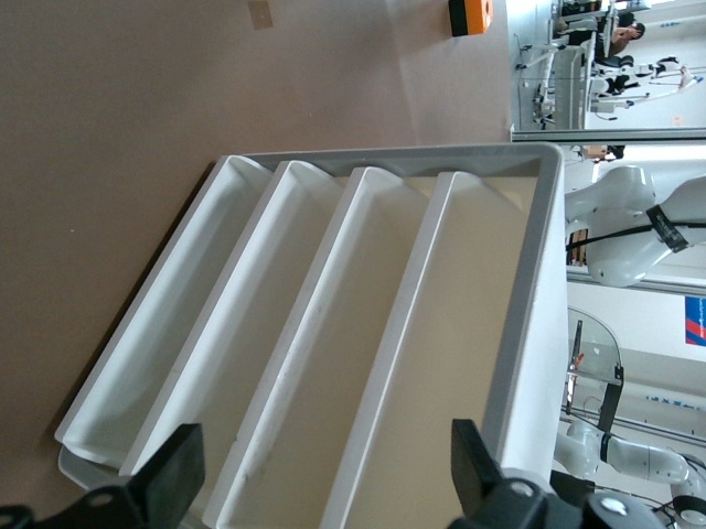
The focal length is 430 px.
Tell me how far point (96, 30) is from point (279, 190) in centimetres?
16.1

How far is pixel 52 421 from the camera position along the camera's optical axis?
0.290 metres

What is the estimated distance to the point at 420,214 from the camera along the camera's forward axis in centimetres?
32.6

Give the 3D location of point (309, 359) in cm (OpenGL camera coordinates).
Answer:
(-3.1, -5.9, -28.0)

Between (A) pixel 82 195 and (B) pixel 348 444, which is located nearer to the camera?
(B) pixel 348 444

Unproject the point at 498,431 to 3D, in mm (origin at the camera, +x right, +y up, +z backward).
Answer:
(63, -73, -190)

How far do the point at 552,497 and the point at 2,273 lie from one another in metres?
0.310

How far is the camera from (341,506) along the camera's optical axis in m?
0.205

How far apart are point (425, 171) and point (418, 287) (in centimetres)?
9.6

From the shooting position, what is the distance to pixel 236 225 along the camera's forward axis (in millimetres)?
385

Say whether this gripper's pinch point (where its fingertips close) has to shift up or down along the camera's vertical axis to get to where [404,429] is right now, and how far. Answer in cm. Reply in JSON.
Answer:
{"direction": "down", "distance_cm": 2.4}

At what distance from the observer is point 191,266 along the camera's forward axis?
35.0 cm

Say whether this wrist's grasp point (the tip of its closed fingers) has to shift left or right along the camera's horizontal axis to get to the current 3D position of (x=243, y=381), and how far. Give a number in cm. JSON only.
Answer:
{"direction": "left", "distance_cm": 7.4}

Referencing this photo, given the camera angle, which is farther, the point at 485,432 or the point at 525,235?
the point at 525,235

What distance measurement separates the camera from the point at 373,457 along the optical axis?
0.723ft

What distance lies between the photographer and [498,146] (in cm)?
27.3

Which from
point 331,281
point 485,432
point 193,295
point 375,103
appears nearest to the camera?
point 485,432

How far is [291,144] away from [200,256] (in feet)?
0.595

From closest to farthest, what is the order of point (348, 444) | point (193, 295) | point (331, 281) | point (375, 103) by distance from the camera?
point (348, 444) < point (331, 281) < point (193, 295) < point (375, 103)

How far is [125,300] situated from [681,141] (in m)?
1.467

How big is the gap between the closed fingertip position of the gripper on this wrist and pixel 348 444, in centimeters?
6.2

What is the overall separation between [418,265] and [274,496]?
0.161 meters

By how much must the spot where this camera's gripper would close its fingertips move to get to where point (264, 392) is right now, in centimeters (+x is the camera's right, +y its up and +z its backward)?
(-4.4, -1.1, -8.8)

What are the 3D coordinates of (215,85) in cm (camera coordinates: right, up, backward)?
(-12.5, 16.3, -37.7)

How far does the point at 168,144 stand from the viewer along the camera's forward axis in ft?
1.128

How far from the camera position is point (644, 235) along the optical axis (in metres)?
0.728

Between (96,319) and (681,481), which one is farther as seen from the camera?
(681,481)
